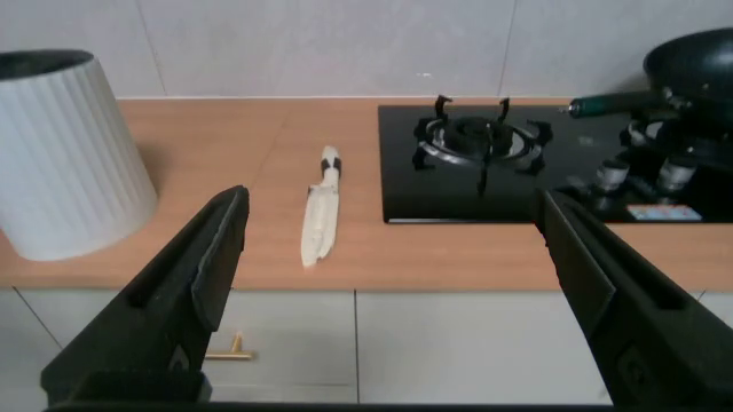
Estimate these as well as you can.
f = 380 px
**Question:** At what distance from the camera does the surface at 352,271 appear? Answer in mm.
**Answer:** 412 millimetres

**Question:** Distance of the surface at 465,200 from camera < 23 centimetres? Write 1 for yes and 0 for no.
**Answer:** 0

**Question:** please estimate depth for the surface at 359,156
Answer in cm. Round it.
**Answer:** 61 centimetres

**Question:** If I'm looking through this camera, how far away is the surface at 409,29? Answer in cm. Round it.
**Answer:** 79 centimetres

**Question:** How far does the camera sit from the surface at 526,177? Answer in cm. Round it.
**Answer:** 54 centimetres

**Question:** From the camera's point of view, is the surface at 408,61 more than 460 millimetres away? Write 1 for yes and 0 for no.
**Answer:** 1

